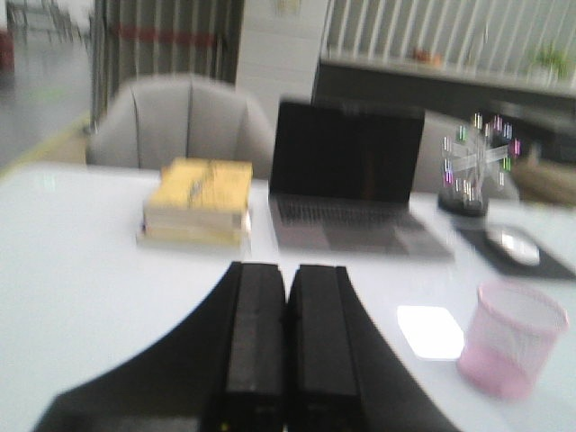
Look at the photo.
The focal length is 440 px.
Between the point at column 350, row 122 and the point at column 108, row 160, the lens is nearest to the point at column 350, row 122.
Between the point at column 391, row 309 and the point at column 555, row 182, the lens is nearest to the point at column 391, row 309.
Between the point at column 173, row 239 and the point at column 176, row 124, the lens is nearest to the point at column 173, row 239.
